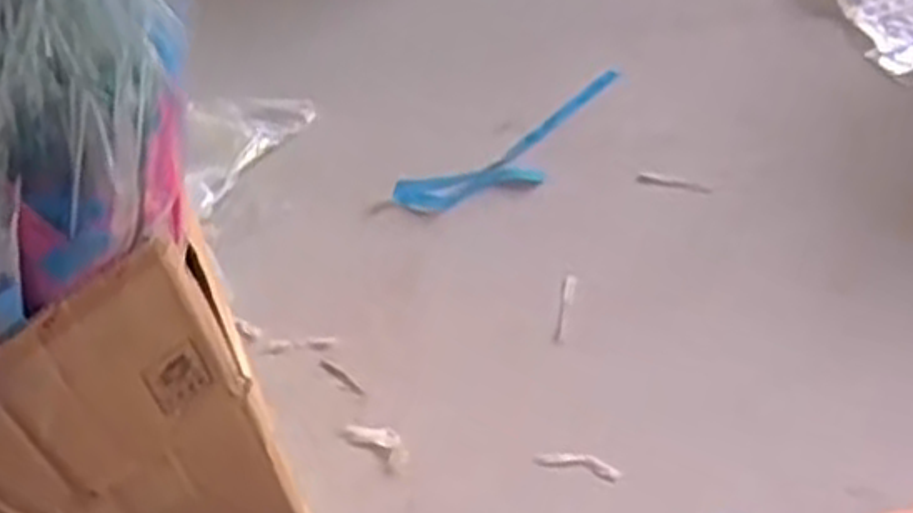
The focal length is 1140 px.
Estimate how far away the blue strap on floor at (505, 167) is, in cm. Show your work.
Opposite edges: (392, 198), (618, 77)
True span: about 32.0 cm
Span in the image = sqrt((618 - 392)^2 + (198 - 77)^2) = 256 px
Depth = focal length * true span / span in the image = 1140 * 32.0 / 256 = 142.5 cm
